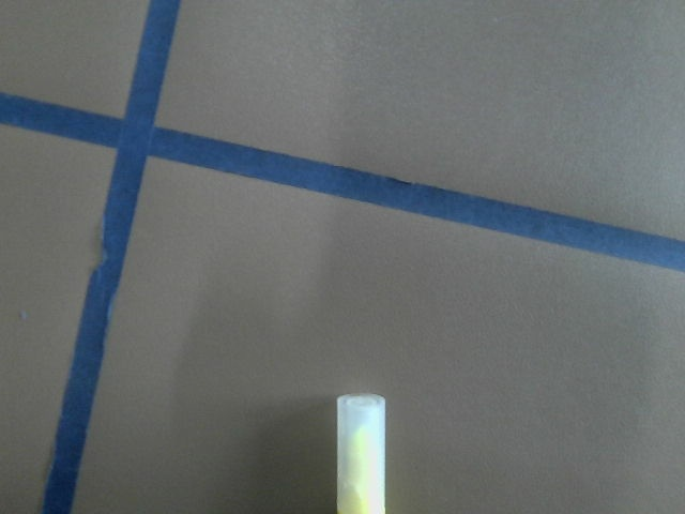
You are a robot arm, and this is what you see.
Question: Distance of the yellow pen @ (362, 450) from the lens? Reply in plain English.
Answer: The camera is separated from the yellow pen @ (362, 450) by 16.1cm.

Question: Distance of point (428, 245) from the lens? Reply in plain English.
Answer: The camera is separated from point (428, 245) by 17.0cm.

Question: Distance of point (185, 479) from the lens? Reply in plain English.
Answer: The camera is separated from point (185, 479) by 16.8cm.

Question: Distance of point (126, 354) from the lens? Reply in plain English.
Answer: The camera is separated from point (126, 354) by 16.7cm.

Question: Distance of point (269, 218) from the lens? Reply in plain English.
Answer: The camera is separated from point (269, 218) by 16.8cm.

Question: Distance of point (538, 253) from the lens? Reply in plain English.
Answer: The camera is separated from point (538, 253) by 17.1cm.

